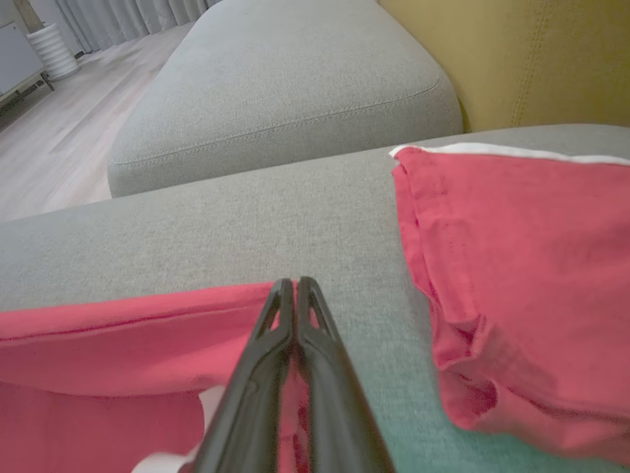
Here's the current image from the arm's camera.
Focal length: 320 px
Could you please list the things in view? Gripper, red fabric, grey and yellow sofa, floor, curtain, white pot
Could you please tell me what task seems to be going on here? The gripper seems to be handling or folding red fabric on a sofa.
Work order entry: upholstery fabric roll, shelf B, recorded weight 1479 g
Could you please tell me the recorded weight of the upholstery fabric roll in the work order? The recorded weight is 1479 g.
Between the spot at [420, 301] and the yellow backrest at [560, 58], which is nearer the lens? The spot at [420, 301]
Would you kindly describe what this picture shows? A gripper is at a piece of red fabric on a grey sofa, with more red fabric to the right and a room with a pale floor in the background.
